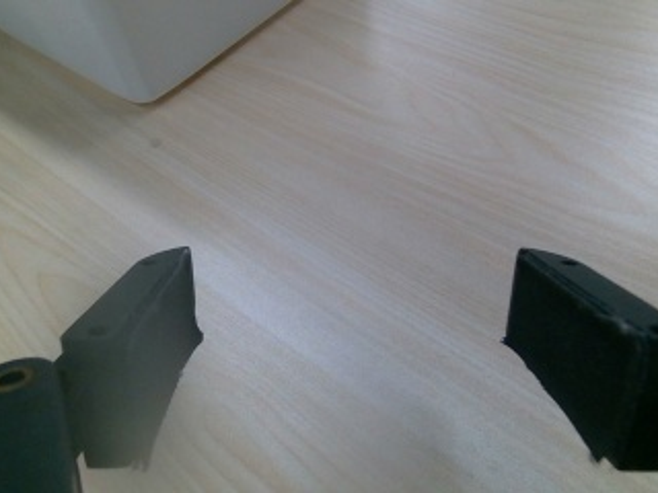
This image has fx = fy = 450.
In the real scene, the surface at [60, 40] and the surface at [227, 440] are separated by 213 mm, point to point.
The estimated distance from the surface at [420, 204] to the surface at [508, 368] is 76 mm.
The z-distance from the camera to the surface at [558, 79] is 237 mm.
